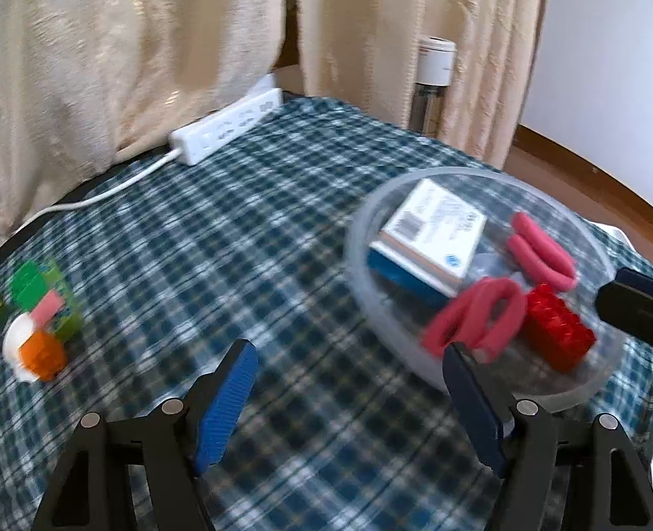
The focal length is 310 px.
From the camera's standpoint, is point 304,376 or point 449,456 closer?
point 449,456

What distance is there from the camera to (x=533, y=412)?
0.064 m

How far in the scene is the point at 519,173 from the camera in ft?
5.671

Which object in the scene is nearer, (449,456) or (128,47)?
(449,456)

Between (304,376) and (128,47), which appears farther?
(128,47)

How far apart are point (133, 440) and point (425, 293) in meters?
0.175

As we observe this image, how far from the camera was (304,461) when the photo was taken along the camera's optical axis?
0.459 feet

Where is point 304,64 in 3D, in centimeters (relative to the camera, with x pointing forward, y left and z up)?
(45.4, 4.4, 34.8)

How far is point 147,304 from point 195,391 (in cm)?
15.8

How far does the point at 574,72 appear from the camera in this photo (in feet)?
4.526

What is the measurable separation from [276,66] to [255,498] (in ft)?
1.980

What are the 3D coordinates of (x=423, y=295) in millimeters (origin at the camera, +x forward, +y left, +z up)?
(192, -62, -20)

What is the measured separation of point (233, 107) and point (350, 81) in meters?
0.263

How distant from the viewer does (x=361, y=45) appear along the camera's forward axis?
44.5 cm

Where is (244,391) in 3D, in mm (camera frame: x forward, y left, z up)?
(102, 30, -45)

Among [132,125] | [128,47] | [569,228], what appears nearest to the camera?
[569,228]

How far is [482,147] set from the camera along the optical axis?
3.697 ft

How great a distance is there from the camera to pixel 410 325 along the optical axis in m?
0.194

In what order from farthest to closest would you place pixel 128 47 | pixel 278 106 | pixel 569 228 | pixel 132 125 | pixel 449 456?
pixel 278 106 > pixel 132 125 > pixel 128 47 > pixel 569 228 > pixel 449 456

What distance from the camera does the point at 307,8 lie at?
0.384 metres

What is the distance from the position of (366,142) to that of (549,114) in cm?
242.6

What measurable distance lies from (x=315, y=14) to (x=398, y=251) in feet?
1.587

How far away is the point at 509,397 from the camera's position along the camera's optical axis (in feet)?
0.240
